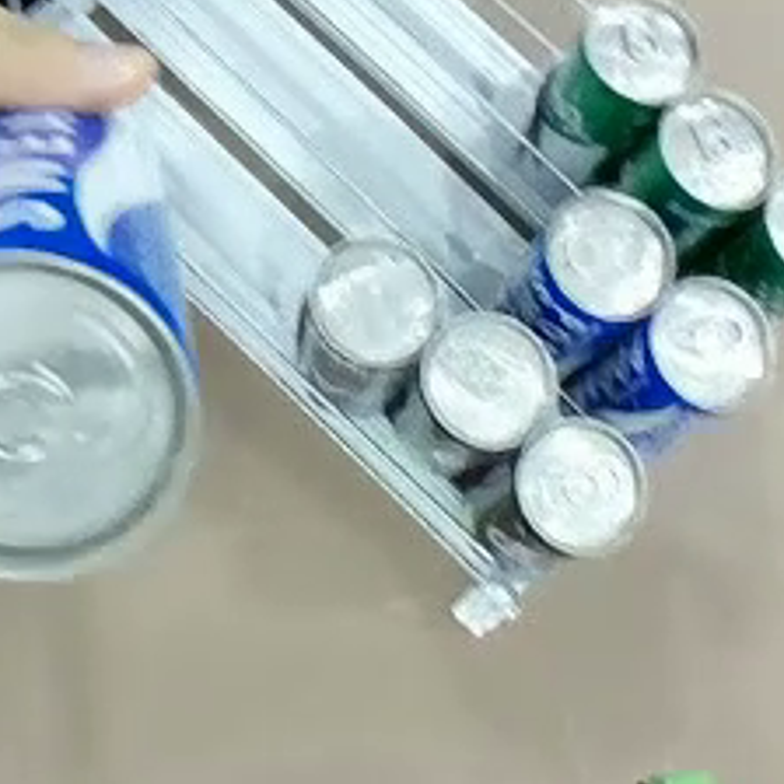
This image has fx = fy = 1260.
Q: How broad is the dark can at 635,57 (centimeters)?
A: ~4.3 centimeters
